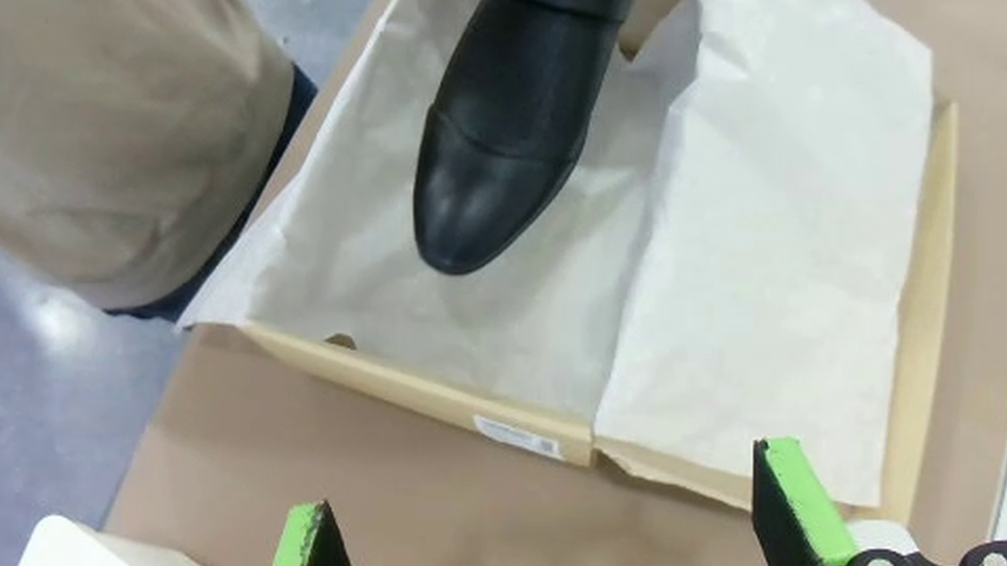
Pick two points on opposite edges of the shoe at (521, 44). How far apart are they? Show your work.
Actual span ~ 7.6 cm
Endpoints: (470, 23), (602, 77)
Span in pixels = sqrt((602 - 470)**2 + (77 - 23)**2) = 143 px
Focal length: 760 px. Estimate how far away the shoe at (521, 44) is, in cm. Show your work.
Depth = focal length * actual span / span in pixels = 760 * 7.6 / 143 = 40.4 cm
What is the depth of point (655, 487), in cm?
47.1
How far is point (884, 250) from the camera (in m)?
0.47
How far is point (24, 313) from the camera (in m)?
1.66
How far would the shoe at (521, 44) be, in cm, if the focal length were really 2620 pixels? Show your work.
Depth = focal length * actual span / span in pixels = 2620 * 7.6 / 143 = 139.2 cm
